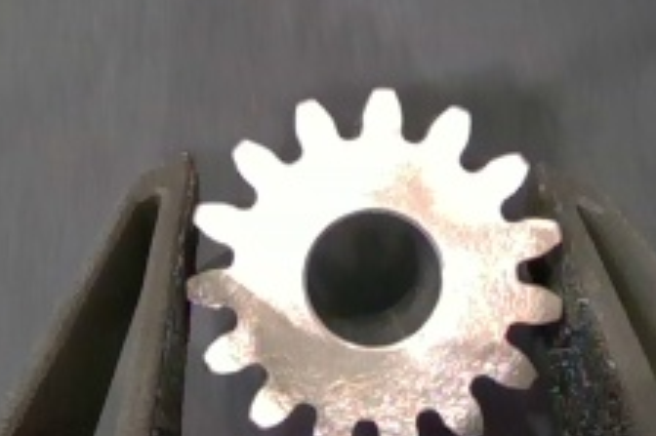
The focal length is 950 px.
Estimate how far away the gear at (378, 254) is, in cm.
11.6
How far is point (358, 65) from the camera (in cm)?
15.1
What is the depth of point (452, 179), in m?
0.12
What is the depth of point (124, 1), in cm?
15.3
